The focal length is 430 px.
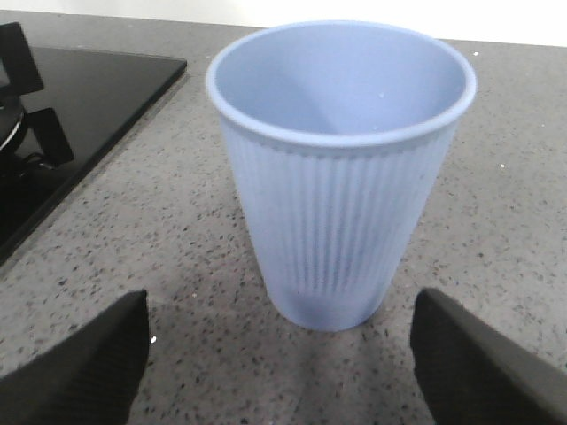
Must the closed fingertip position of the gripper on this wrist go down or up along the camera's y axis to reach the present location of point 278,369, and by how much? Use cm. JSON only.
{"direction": "down", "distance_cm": 3.5}

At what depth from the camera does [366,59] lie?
17.3cm

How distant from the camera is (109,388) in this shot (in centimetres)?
8.9

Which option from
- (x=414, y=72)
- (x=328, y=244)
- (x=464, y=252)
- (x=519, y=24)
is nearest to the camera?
(x=328, y=244)

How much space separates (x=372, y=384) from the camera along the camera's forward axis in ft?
0.559

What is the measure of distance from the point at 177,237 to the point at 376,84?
128 millimetres

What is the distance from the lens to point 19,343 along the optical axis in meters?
0.187

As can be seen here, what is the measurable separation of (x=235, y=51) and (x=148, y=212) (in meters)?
0.127

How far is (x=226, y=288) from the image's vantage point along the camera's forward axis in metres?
0.206

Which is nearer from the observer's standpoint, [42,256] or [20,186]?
[42,256]

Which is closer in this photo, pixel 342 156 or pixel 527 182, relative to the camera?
pixel 342 156

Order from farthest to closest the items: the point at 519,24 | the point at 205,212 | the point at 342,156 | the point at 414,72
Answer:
1. the point at 519,24
2. the point at 205,212
3. the point at 414,72
4. the point at 342,156

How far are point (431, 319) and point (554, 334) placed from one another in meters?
0.117

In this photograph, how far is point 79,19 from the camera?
492 millimetres

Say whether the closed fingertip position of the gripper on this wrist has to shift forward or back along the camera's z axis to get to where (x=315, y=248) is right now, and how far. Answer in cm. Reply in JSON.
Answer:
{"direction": "forward", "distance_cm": 2.6}

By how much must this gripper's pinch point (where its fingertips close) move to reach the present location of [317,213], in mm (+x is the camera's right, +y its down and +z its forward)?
(9, -29, 13)

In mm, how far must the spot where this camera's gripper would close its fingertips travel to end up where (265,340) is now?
74

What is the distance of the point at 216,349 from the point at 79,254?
9.4 cm

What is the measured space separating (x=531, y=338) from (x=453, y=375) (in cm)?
11.4

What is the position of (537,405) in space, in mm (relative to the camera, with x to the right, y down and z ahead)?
(37, 30, 65)

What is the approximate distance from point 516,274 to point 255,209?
139 mm

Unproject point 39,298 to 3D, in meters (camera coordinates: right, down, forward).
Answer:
(-0.115, 0.045, 0.204)

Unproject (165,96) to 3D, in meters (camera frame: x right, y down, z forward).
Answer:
(-0.098, -0.087, 0.352)

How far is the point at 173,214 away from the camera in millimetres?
245

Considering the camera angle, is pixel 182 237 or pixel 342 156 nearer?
pixel 342 156

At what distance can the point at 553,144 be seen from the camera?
0.941ft

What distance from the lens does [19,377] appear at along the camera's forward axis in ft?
0.242
